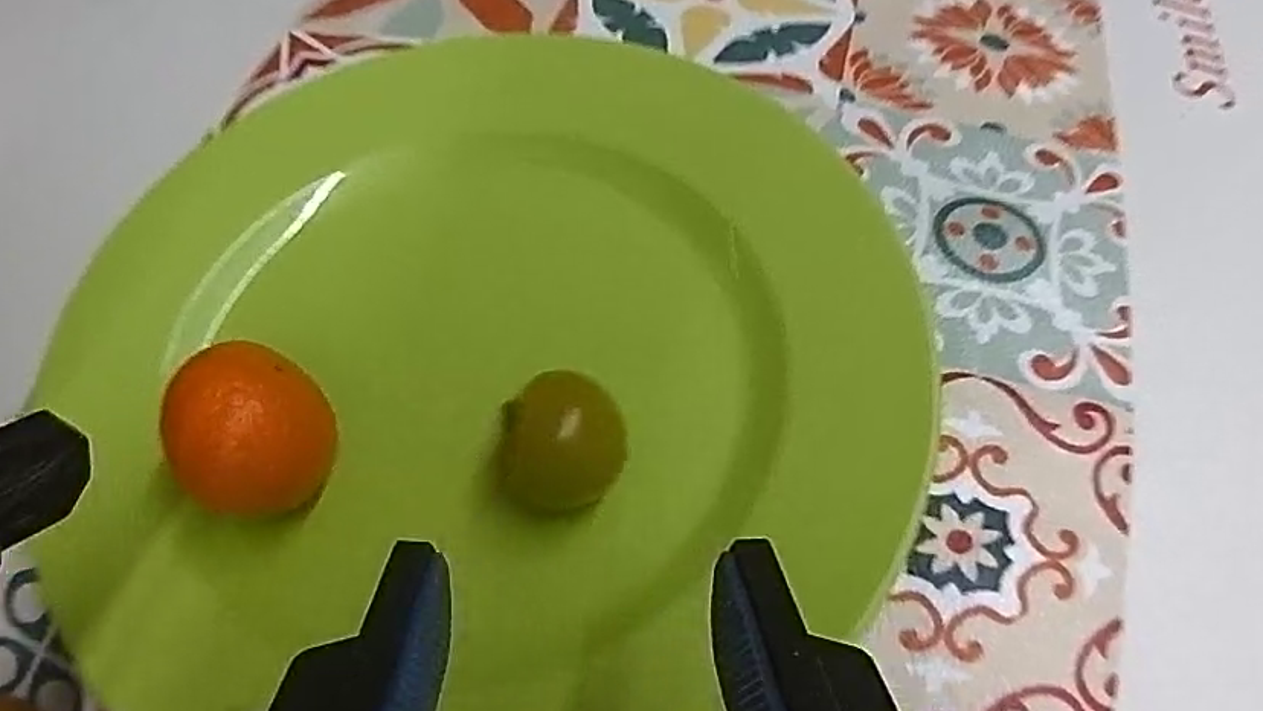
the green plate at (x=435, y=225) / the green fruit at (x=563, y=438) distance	90 mm
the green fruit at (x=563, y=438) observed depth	187 mm
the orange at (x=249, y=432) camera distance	188 mm
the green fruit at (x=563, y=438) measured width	25 mm
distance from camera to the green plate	253 mm
